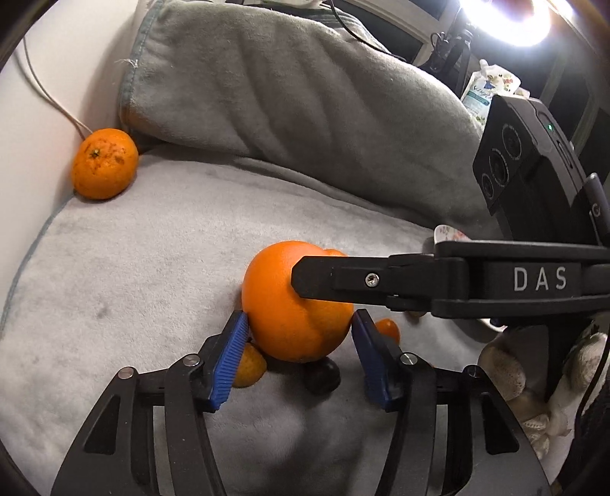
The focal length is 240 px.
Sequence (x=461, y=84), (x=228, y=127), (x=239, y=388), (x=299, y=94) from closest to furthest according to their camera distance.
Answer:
(x=239, y=388) → (x=299, y=94) → (x=228, y=127) → (x=461, y=84)

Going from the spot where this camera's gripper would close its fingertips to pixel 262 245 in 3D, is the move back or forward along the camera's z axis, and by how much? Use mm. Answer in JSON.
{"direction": "forward", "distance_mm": 65}

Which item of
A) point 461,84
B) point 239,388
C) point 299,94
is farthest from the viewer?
point 461,84

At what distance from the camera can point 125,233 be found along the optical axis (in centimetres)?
15.0

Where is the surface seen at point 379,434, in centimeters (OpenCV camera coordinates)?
(5.4, 12.2, 11.7)

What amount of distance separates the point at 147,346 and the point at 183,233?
0.312 ft

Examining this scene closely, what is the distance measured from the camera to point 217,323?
138 millimetres

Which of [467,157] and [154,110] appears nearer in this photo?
[154,110]

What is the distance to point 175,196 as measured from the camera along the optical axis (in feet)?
0.639

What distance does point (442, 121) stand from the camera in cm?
20.7

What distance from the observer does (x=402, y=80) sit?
0.180 m

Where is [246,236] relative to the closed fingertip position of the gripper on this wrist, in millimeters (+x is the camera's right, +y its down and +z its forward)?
(-45, -49, 65)

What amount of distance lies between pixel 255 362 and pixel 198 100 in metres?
0.250

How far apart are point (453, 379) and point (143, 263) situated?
19.1cm

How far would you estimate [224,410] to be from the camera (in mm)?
103

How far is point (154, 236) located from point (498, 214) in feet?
0.824

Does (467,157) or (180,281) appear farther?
(467,157)

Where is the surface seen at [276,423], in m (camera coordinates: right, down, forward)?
(-0.013, 0.097, 0.108)

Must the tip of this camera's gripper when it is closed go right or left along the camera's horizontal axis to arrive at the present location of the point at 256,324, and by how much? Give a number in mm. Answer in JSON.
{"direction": "left", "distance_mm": 22}

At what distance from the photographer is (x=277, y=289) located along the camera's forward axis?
0.112m

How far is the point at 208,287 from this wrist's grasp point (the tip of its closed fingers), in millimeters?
68

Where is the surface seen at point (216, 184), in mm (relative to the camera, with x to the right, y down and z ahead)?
(-87, -72, 226)

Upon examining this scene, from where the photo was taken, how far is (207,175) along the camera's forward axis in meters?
0.229

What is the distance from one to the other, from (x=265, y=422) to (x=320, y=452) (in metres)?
0.038

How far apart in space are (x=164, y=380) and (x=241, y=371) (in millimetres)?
50

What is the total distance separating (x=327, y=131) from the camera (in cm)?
23.0
